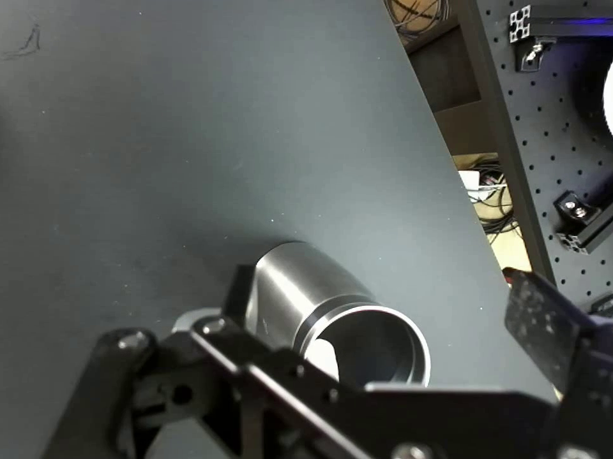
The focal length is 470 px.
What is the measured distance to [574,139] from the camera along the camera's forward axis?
559 mm

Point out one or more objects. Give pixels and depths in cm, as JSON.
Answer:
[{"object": "perforated dark board", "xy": [563, 153], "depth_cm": 55.8}, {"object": "jar", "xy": [301, 280], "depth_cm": 36.7}]

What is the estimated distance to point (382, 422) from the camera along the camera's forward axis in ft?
0.247

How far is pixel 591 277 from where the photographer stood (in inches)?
23.18

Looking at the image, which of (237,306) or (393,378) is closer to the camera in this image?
(237,306)

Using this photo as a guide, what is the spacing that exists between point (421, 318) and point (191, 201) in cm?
29.2

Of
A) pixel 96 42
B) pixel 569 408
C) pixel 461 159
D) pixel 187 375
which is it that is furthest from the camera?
pixel 461 159

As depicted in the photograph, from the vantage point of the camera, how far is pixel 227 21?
0.460 metres

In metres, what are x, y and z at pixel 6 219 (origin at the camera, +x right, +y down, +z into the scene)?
(-0.285, -0.009, 0.439)

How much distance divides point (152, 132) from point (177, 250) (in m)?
0.120

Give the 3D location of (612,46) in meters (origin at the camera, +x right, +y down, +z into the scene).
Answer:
(0.355, -0.213, 0.553)

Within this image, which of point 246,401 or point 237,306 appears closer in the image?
point 246,401

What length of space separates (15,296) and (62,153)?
5.77 inches

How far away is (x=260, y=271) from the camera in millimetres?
464

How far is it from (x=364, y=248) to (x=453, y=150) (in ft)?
1.176

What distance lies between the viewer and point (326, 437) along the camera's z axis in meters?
0.075

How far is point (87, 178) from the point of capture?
450 mm

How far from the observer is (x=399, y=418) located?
0.258 ft
